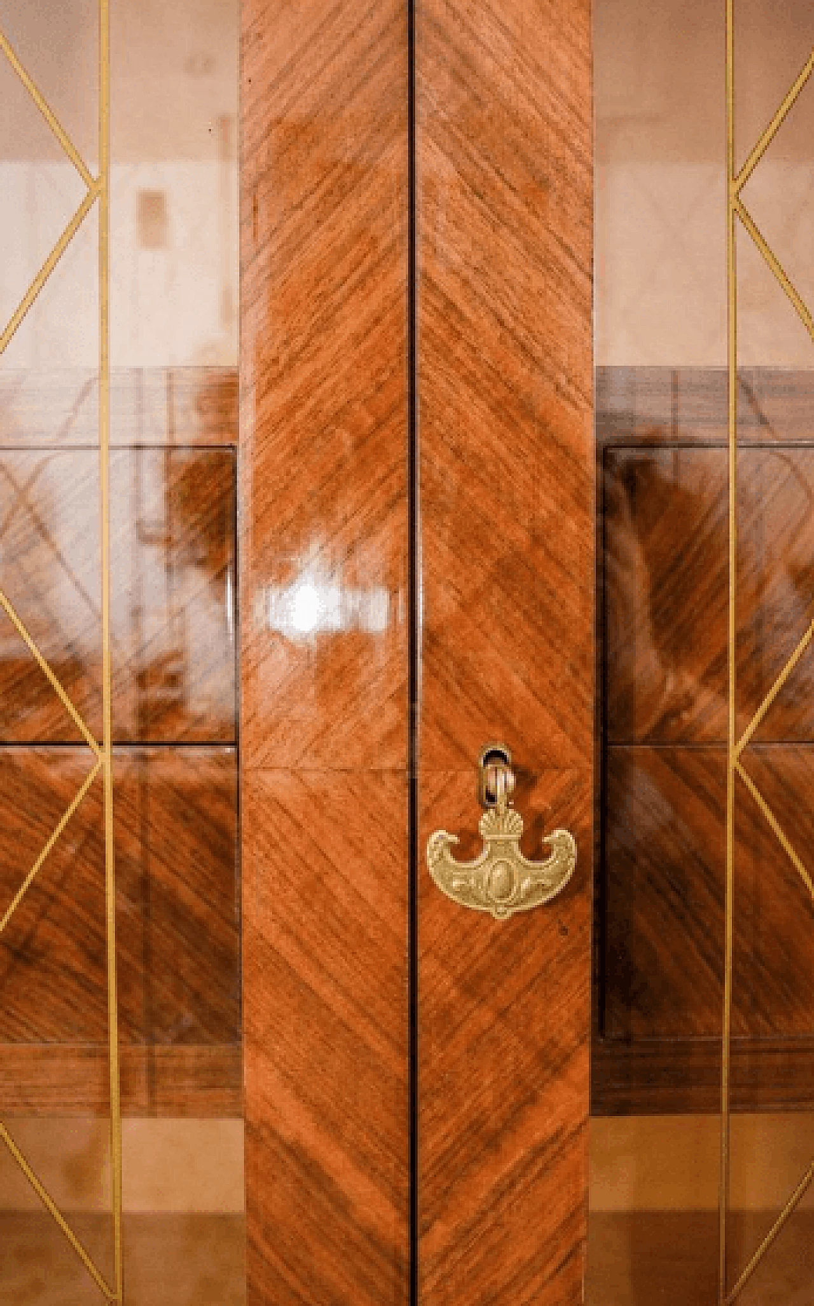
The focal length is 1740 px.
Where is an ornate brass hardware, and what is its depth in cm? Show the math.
Pixel: (500, 851)
Opposite edges: (486, 747), (509, 916)
Size in pixels = sqrt((509 - 486)**2 + (916 - 747)**2) = 171 px
True size ~ 6.3 cm
Depth = focal length * true size / size in pixels = 1740 * 6.3 / 171 = 64.1 cm
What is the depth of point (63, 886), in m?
0.65
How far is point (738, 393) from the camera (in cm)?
64.5
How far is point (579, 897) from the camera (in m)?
0.65
